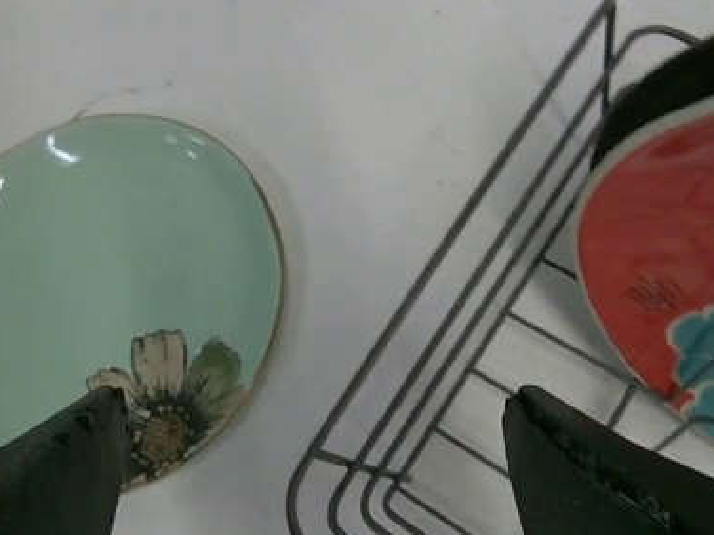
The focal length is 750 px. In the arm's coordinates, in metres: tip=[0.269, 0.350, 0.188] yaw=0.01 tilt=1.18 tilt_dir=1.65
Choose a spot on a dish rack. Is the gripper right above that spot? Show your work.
Dish rack: pixel (400, 494)
Going straight down, the gripper lands at: (389, 486)
Offset right in the picture: about 0.005 m
Offset up in the picture: about -0.003 m
Picture right, in the arm's axes = (cos(yaw), sin(yaw)) = (cos(0.01), sin(0.01)) = (1.000, 0.010)
Picture up, in the arm's axes = (-sin(yaw), cos(yaw)) = (-0.010, 1.000)
Move = offset right * picture right + offset up * picture up = 0.005 * (1.000, 0.010) + (-0.003) * (-0.010, 1.000) = (0.005, -0.003) m
Goal = tip + move = (0.269, 0.350) + (0.005, -0.003) = (0.274, 0.347) m
Distance to move = sqrt(0.005^2 + (-0.003)^2) = 0.006 m
Lined up (within 0.02 m)? 0.006 < 0.02, so yes
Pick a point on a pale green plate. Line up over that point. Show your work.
Pale green plate: pixel (109, 254)
Going straight down, the gripper lands at: (389, 486)
Offset right in the picture: about -0.139 m
Offset up in the picture: about 0.117 m
Picture right, in the arm's axes = (cos(yaw), sin(yaw)) = (cos(0.01), sin(0.01)) = (1.000, 0.010)
Picture up, in the arm's axes = (-sin(yaw), cos(yaw)) = (-0.010, 1.000)
Move = offset right * picture right + offset up * picture up = -0.139 * (1.000, 0.010) + 0.117 * (-0.010, 1.000) = (-0.140, 0.116) m
Goal = tip + move = (0.269, 0.350) + (-0.140, 0.116) = (0.129, 0.466) m
Distance to move = sqrt((-0.140)^2 + 0.116^2) = 0.182 m
Lined up before the move (within 0.02 m)? 0.182 >= 0.02, so no
